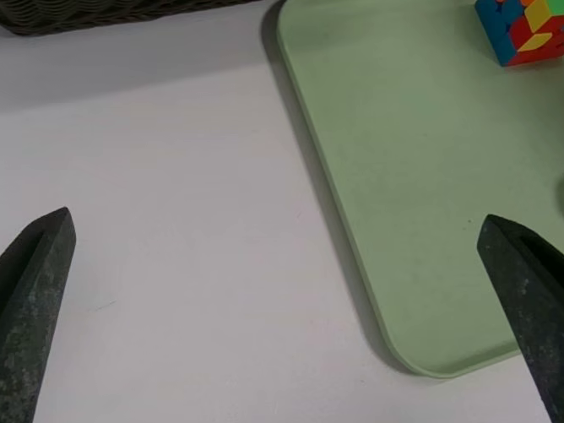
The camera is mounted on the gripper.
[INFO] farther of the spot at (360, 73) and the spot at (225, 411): The spot at (360, 73)
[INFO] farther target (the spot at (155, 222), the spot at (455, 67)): The spot at (455, 67)
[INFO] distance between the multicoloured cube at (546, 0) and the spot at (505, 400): 25.0 centimeters
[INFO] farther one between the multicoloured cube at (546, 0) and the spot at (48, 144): The multicoloured cube at (546, 0)
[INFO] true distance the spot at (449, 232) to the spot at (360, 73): 12.2 centimeters
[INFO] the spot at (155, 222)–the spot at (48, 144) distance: 7.9 centimeters
